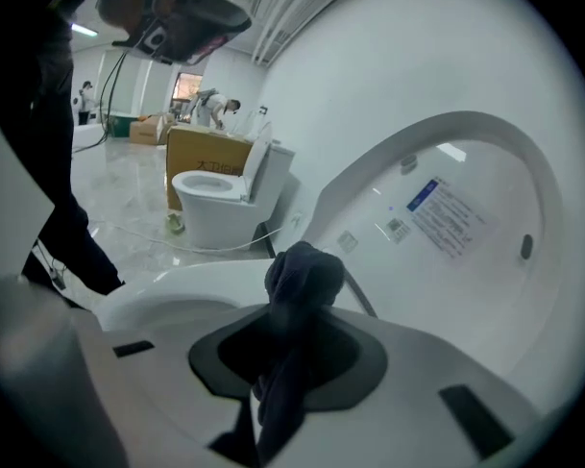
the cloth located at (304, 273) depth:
87 mm
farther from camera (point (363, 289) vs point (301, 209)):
point (301, 209)
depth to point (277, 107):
1268 mm
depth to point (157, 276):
241 mm
